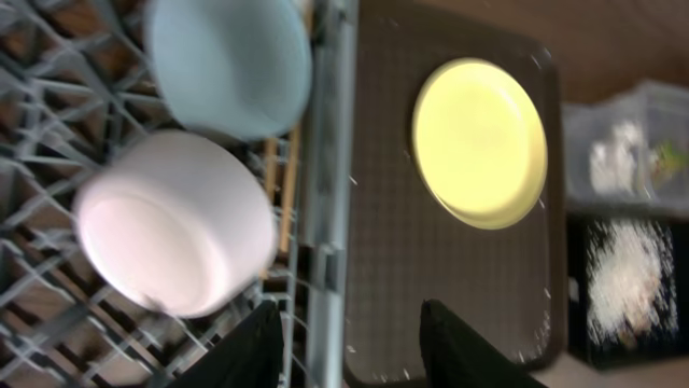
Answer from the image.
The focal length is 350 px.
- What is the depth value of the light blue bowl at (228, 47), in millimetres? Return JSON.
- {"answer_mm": 193}
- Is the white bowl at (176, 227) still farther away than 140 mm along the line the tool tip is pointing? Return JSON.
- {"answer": false}
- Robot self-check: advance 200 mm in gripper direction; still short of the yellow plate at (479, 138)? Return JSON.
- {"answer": true}
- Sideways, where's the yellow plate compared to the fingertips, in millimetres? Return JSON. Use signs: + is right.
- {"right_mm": 153}
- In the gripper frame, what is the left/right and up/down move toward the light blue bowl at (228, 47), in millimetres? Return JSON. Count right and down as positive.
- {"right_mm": -65, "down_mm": -60}
